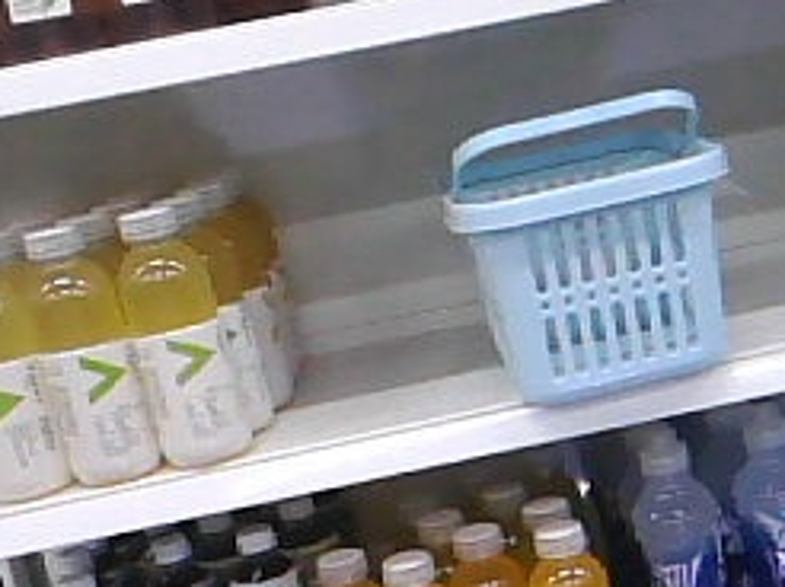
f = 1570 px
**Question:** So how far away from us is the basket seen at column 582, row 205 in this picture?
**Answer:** 105.5 cm or so.

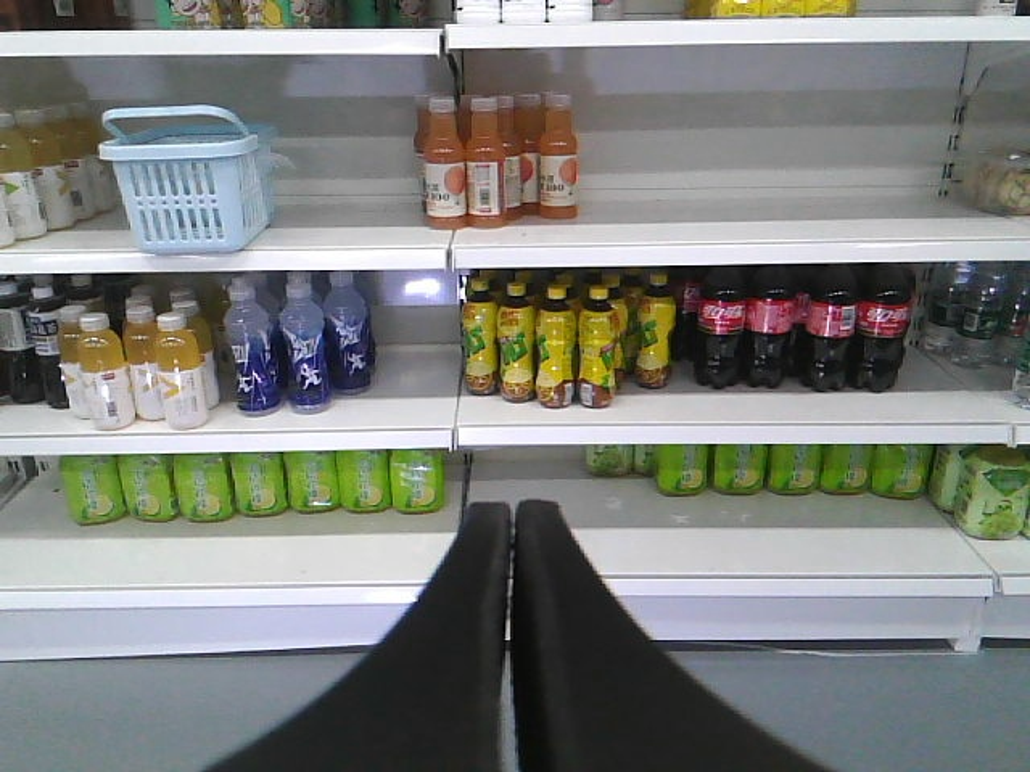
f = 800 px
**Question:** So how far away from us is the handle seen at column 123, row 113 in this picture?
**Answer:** 105.3 cm or so.

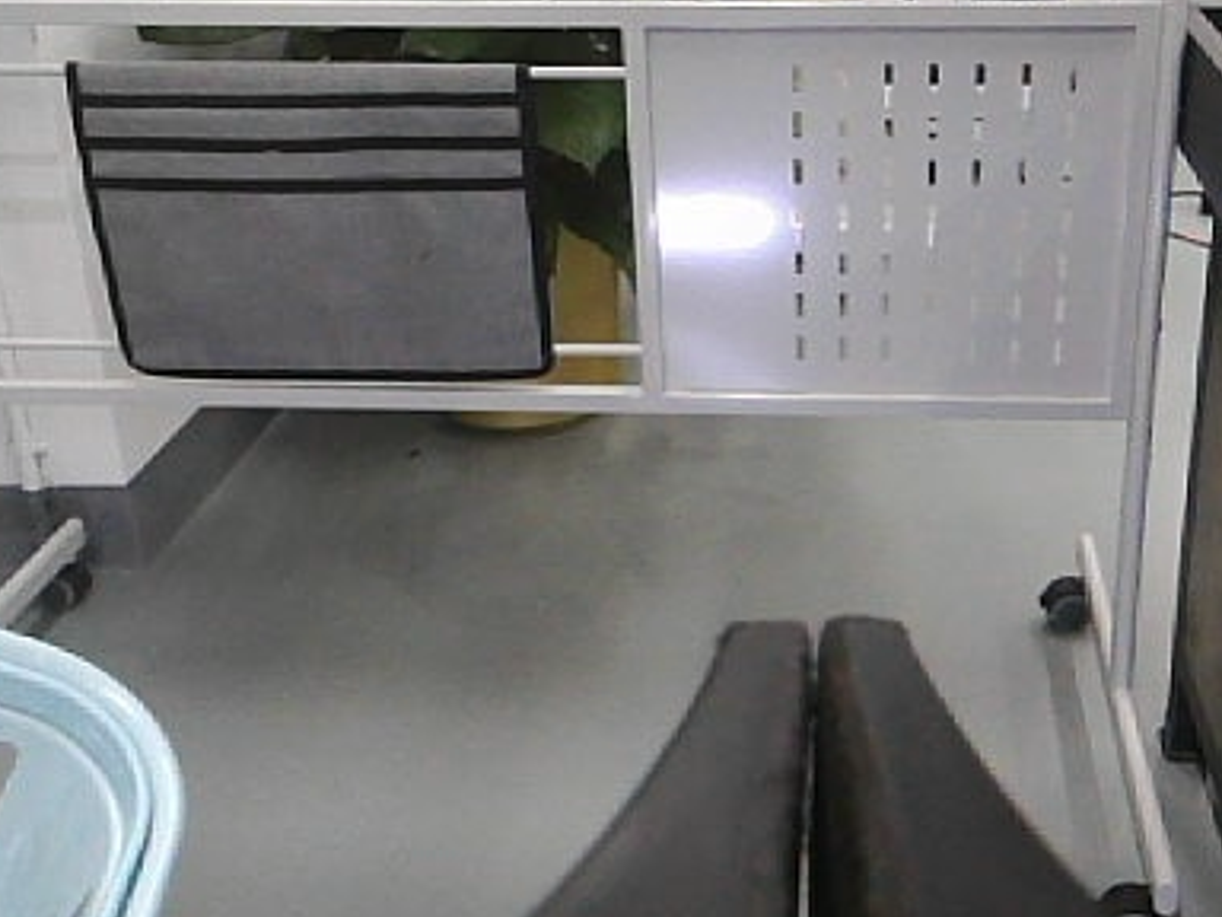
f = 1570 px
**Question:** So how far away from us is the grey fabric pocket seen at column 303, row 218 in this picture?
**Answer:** 140.4 cm or so.

